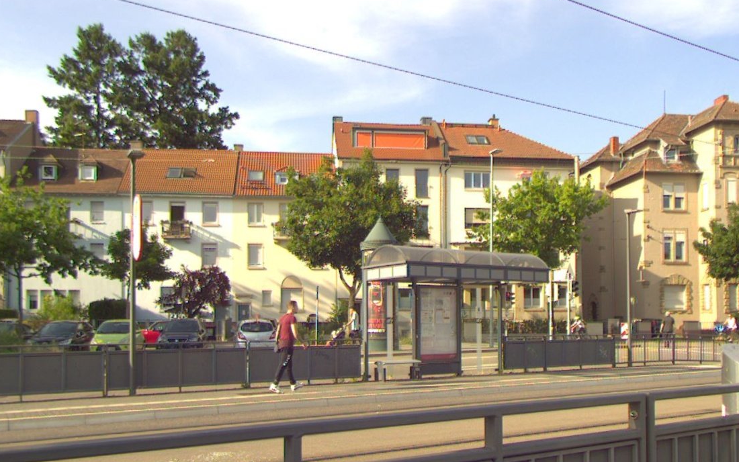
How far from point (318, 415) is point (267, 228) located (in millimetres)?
39243

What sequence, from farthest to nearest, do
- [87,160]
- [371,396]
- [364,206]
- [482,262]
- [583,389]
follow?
[87,160], [364,206], [482,262], [583,389], [371,396]

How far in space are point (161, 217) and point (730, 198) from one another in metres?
38.2

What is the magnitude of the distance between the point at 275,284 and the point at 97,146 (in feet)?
58.1

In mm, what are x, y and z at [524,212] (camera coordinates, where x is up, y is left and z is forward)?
(1041, -9663, 41648)

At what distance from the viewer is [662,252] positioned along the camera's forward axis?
55.6m

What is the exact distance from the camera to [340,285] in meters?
48.5

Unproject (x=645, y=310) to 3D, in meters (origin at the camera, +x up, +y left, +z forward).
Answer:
(-5.97, -21.47, 51.20)

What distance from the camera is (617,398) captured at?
11.8 m

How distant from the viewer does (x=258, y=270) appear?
48.1 m

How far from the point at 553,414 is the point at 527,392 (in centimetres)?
294

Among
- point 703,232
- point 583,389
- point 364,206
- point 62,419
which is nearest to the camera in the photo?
point 62,419

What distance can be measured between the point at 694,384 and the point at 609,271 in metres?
57.1

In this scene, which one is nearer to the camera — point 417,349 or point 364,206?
point 417,349

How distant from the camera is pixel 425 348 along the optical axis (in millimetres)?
16317

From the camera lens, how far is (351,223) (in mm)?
37003

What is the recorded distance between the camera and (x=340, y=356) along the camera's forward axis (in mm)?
15021

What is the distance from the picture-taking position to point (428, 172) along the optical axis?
165 feet

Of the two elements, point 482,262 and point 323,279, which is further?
point 323,279

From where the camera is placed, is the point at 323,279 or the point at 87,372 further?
the point at 323,279

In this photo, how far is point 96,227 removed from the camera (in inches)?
1851

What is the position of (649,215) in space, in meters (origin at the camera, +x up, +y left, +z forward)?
(1.10, -21.81, 52.09)

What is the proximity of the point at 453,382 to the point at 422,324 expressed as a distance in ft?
10.9
